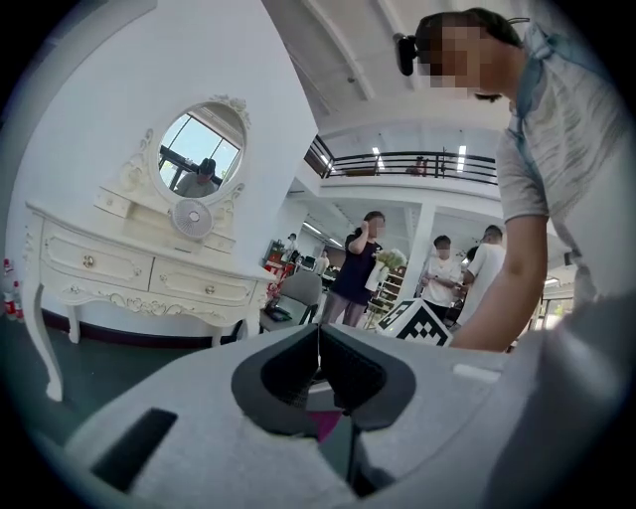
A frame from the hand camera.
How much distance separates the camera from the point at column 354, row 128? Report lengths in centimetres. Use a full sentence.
Measured from the camera, the point at column 354, row 128 is 365.3 cm away.
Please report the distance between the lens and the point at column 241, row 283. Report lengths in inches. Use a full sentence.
In this image, the depth of the point at column 241, row 283 is roughly 21.9 in.
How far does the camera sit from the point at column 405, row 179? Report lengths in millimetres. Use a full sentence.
Along the camera's viewing axis, the point at column 405, row 179 is 2291 mm out.
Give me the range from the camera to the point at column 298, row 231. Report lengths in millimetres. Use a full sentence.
The z-distance from the camera to the point at column 298, row 231 is 4987 mm.
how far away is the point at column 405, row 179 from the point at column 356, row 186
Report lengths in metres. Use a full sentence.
The direct distance between the point at column 356, row 186 and the point at column 405, row 179 works out to 0.985 m.
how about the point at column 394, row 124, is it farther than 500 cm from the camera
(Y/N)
N
